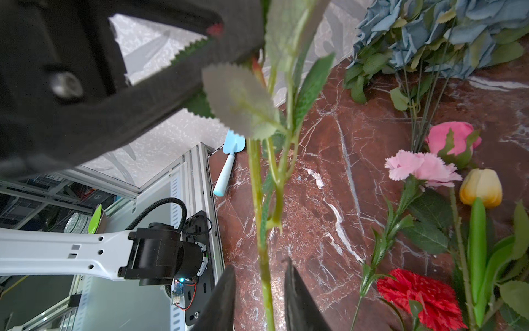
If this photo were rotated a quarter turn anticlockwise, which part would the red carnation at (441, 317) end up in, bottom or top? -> top
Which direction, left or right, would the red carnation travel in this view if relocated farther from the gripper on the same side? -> right
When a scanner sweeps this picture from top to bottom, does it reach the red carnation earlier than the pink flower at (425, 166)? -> no
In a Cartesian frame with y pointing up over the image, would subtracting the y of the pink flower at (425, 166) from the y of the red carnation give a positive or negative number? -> negative
